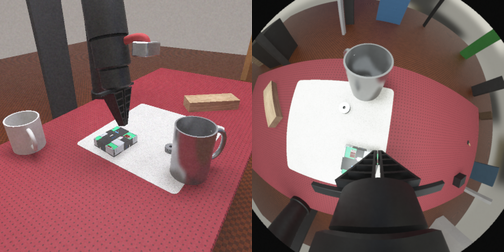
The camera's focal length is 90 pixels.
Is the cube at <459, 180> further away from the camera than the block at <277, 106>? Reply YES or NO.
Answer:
YES.
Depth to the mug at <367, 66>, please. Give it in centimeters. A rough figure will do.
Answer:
18 cm.
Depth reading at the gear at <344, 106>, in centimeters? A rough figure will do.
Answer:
20 cm.
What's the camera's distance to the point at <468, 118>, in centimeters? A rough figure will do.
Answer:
29 cm.
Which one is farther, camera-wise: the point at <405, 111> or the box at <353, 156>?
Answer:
The point at <405, 111>.
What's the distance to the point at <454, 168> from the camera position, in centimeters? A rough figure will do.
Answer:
27 cm.
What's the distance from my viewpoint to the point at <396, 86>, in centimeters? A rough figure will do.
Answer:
24 cm.
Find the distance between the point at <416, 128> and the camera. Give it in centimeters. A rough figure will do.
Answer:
24 cm.
